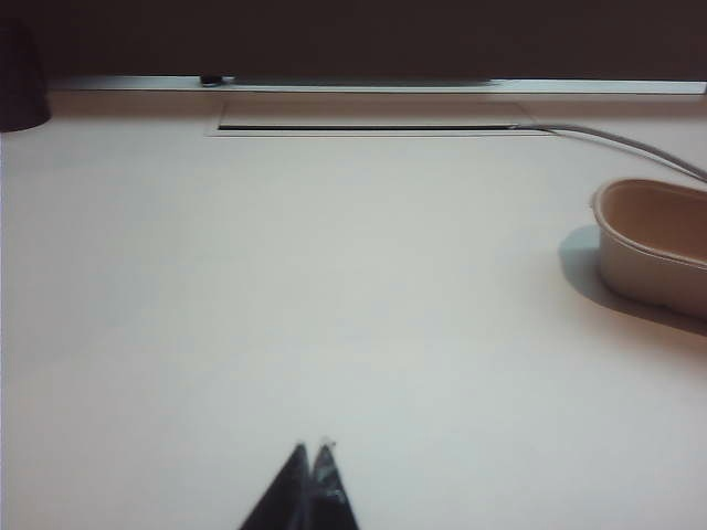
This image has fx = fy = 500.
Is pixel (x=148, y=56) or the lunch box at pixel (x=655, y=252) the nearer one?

the lunch box at pixel (x=655, y=252)

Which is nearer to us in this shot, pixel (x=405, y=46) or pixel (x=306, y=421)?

pixel (x=306, y=421)

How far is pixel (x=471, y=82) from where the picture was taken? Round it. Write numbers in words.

twenty-eight inches

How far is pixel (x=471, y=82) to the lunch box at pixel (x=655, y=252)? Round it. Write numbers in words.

nineteen inches

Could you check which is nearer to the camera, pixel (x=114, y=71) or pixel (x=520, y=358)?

pixel (x=520, y=358)

